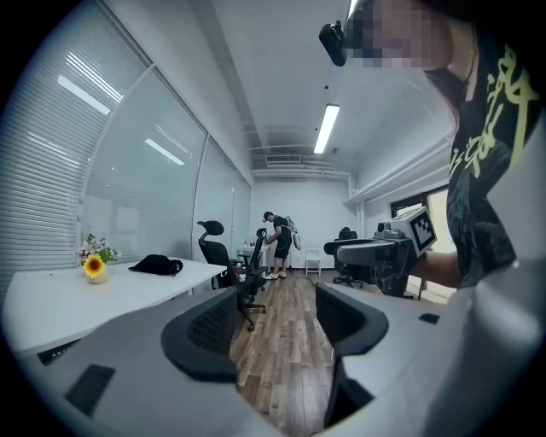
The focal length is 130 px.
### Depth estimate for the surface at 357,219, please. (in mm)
3407 mm.

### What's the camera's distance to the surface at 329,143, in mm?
2782 mm.

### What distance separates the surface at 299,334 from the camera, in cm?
108 cm.

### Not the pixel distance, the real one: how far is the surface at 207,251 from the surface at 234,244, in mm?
1319 mm.

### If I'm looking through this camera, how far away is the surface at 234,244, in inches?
98 in.

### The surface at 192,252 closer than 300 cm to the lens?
Yes.

